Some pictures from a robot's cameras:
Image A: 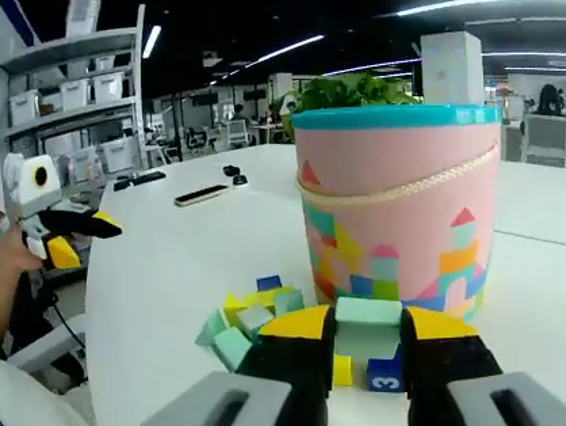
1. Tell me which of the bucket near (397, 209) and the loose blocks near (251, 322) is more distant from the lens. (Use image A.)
loose blocks
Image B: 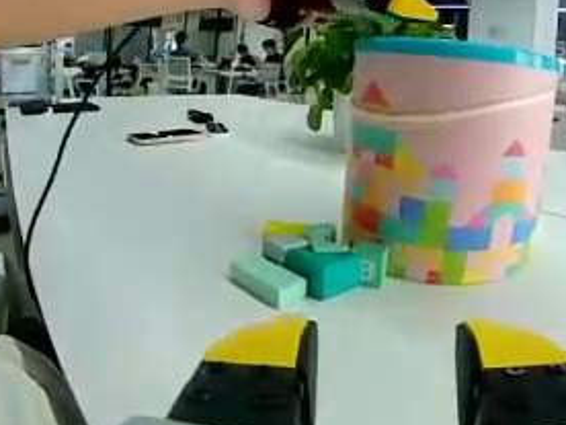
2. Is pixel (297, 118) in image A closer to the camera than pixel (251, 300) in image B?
Yes
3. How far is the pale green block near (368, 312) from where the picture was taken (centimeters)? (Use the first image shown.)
11.6
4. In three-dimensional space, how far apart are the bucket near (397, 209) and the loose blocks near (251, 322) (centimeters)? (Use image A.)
16.7
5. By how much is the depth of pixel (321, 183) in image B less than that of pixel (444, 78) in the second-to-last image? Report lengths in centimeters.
349.9
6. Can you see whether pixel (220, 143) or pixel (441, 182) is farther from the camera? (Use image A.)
pixel (220, 143)
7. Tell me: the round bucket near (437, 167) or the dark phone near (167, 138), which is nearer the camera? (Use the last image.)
round bucket
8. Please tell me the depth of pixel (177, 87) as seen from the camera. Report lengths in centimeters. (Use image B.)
611.2
